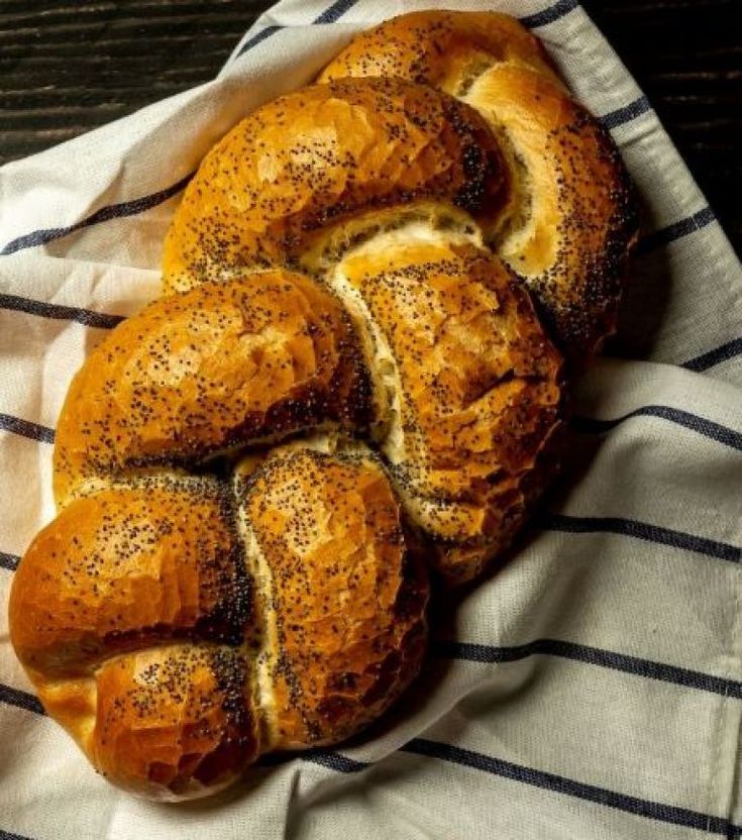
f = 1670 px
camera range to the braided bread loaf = 0.559 m
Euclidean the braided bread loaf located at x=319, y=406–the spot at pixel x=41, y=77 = 0.256 m
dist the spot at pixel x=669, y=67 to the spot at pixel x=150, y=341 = 0.266 m
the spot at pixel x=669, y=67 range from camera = 0.694 m
